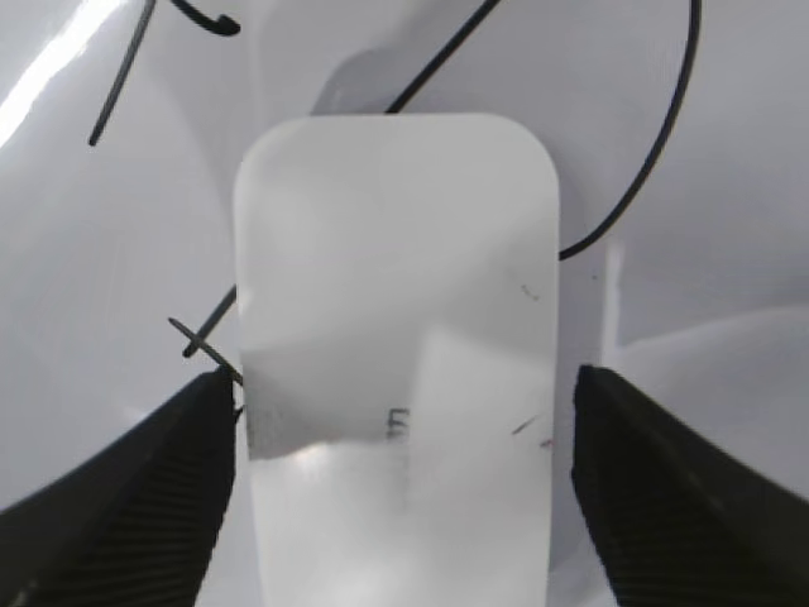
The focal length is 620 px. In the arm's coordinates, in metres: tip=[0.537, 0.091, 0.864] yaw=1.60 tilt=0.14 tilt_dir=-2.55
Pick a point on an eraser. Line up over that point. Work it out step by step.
Eraser: at (398, 253)
Where the gripper would land: (401, 410)
Gap right in the picture ≈ 0.000 m
Gap up in the picture ≈ 0.031 m
Picture right, in the arm's axes = (cos(yaw), sin(yaw)) = (cos(1.60), sin(1.60)) = (-0.029, 1.000)
Picture up, in the arm's axes = (-sin(yaw), cos(yaw)) = (-1.000, -0.029)
Move = gap right × picture right + gap up × picture up = 0.000 × (-0.029, 1.000) + 0.031 × (-1.000, -0.029) = (-0.031, -0.001) m
Goal = tip + move = (0.537, 0.091) + (-0.031, -0.001) = (0.506, 0.090) m
Length of the move = √((-0.031)² + (-0.001)²) = 0.031 m
Already lined up (within 0.02 m)? 0.031 ≥ 0.02, so no
